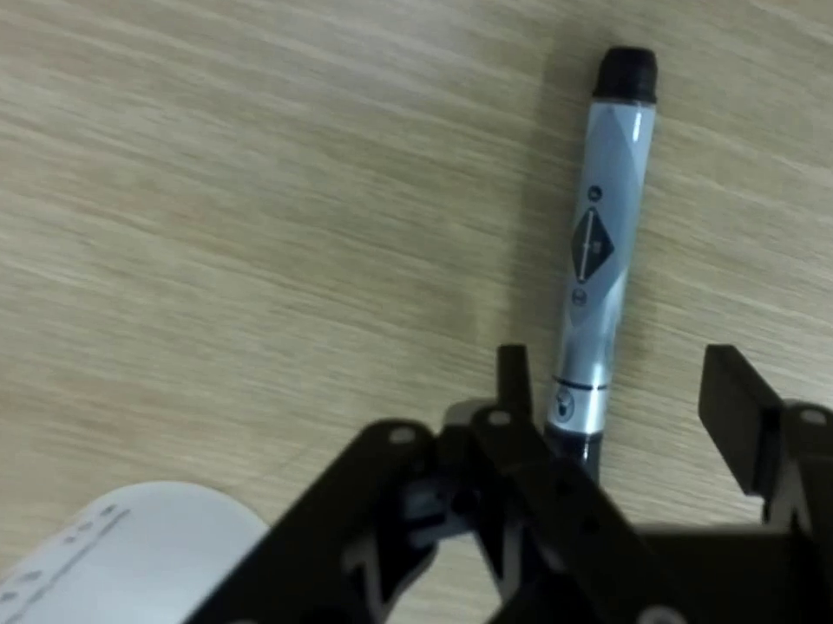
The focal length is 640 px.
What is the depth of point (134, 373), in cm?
17.3
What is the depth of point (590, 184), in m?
0.156
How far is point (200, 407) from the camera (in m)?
0.177
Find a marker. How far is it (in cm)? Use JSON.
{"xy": [622, 107], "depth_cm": 14.8}
